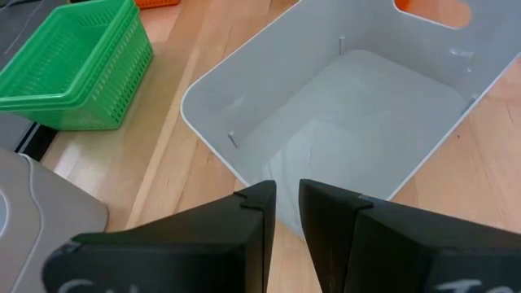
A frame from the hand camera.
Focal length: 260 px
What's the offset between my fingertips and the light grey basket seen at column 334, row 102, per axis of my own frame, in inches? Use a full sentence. Head 2.3 inches to the right, 0.4 inches up and 6.2 inches forward.
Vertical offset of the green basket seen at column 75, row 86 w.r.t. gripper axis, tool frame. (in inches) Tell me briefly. About 1.1 inches up.
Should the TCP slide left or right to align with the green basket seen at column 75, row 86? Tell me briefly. left
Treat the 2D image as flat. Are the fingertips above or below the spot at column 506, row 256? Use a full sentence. The fingertips appear above the spot at column 506, row 256 in the 2D image.
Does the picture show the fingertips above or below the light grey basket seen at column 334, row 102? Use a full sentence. The fingertips appear below the light grey basket seen at column 334, row 102 in the picture.
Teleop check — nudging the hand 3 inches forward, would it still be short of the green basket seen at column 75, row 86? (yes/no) Yes.
